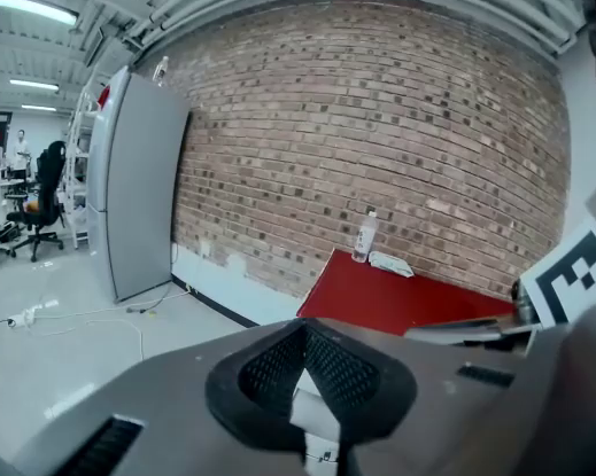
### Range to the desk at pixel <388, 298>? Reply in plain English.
I'd say 46.9 centimetres.

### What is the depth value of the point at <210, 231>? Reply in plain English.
It's roughly 113.2 centimetres from the lens.

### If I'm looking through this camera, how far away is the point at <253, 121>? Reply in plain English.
It's about 89.4 centimetres away.

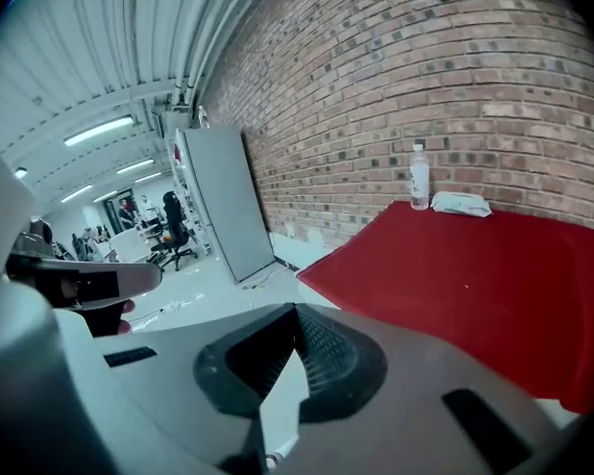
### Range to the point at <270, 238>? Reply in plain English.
I'd say 170.4 centimetres.

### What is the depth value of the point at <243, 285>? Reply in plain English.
It's roughly 148.7 centimetres from the lens.

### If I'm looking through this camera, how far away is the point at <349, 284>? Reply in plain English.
It's about 26.2 centimetres away.

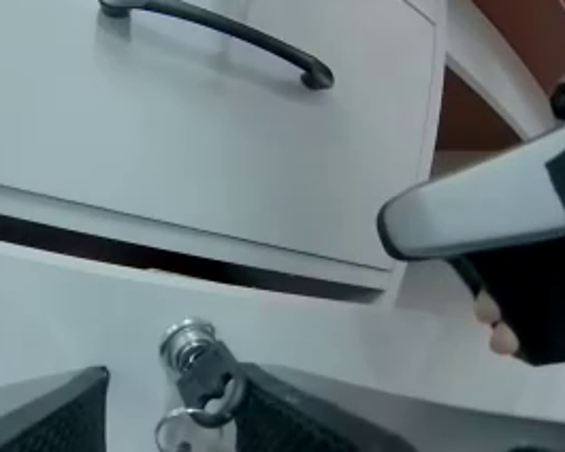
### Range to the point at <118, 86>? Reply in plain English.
I'd say 11.0 centimetres.

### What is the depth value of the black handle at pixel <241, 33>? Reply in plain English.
It's roughly 12.1 centimetres from the lens.

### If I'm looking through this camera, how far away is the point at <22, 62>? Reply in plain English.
It's about 8.7 centimetres away.

